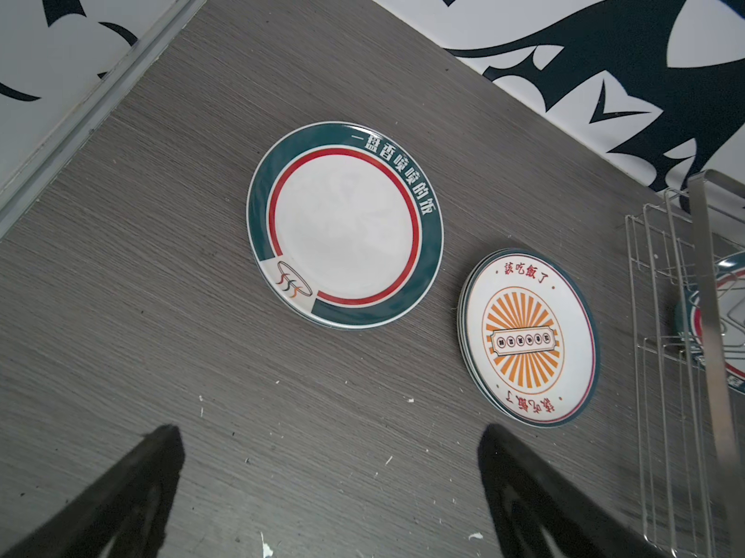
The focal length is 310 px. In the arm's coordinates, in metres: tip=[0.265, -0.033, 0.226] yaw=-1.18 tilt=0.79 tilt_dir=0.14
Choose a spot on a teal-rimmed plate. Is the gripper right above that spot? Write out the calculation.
Teal-rimmed plate: at (344, 224)
Going straight down, the gripper lands at: (268, 394)
Gap right in the picture: about 0.068 m
Gap up in the picture: about 0.156 m
Picture right, in the arm's axes = (cos(yaw), sin(yaw)) = (cos(-1.18), sin(-1.18)) = (0.381, -0.925)
Picture up, in the arm's axes = (-sin(yaw), cos(yaw)) = (0.925, 0.381)
Move = gap right * picture right + gap up * picture up = 0.068 * (0.381, -0.925) + 0.156 * (0.925, 0.381) = (0.170, -0.003) m
Goal = tip + move = (0.265, -0.033) + (0.170, -0.003) = (0.435, -0.036) m
Distance to move = sqrt(0.170^2 + (-0.003)^2) = 0.170 m
Lined up (within 0.02 m)? 0.170 >= 0.02, so no
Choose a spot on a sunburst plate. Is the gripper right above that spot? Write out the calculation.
Sunburst plate: at (528, 338)
Going straight down, the gripper lands at: (268, 394)
Gap right in the picture: about 0.286 m
Gap up in the picture: about 0.052 m
Picture right, in the arm's axes = (cos(yaw), sin(yaw)) = (cos(-1.18), sin(-1.18)) = (0.381, -0.925)
Picture up, in the arm's axes = (-sin(yaw), cos(yaw)) = (0.925, 0.381)
Move = gap right * picture right + gap up * picture up = 0.286 * (0.381, -0.925) + 0.052 * (0.925, 0.381) = (0.157, -0.245) m
Goal = tip + move = (0.265, -0.033) + (0.157, -0.245) = (0.422, -0.278) m
Distance to move = sqrt(0.157^2 + (-0.245)^2) = 0.291 m
Lined up (within 0.02 m)? 0.291 >= 0.02, so no
